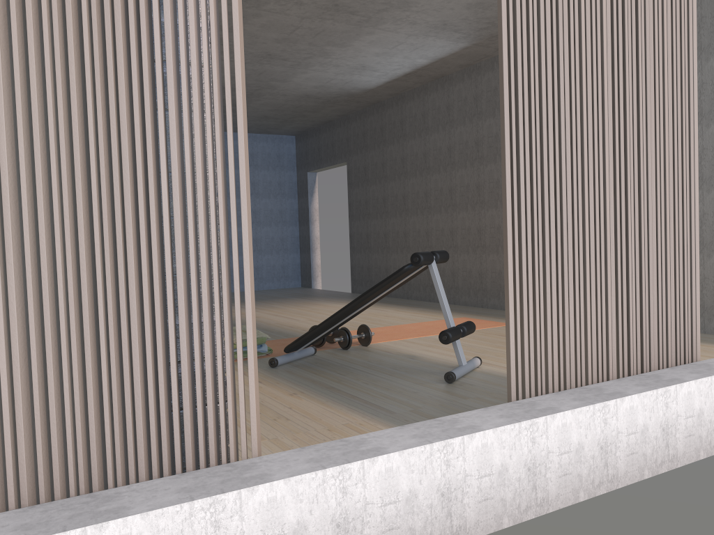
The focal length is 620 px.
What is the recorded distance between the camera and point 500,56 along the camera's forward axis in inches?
83.7

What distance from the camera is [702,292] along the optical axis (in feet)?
15.9

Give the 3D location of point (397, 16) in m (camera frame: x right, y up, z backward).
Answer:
(0.35, 2.19, -5.39)

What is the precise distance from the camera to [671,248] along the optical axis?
2578 millimetres

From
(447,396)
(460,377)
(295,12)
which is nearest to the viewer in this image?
(447,396)

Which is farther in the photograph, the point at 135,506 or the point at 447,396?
the point at 447,396

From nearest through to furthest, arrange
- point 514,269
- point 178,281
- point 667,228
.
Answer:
point 178,281 < point 514,269 < point 667,228

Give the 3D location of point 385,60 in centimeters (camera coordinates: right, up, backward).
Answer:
(31, 225, -672)

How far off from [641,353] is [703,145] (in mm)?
3010

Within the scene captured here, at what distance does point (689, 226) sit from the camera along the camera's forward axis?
2.66m

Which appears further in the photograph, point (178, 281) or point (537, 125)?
point (537, 125)

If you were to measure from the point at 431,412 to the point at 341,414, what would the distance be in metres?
0.43

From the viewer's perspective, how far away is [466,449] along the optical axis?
178 centimetres

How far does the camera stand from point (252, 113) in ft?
30.1

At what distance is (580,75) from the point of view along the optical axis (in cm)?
230

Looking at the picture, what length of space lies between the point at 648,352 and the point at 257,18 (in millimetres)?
4264

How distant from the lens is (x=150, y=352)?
1535 mm

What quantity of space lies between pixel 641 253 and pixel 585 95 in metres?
0.68

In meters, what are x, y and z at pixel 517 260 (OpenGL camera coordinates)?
(0.55, 0.02, -2.14)

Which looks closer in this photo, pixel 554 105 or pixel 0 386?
pixel 0 386

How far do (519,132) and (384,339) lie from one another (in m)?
3.17

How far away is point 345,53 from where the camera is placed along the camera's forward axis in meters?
6.40

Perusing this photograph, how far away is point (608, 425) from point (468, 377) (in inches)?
62.2
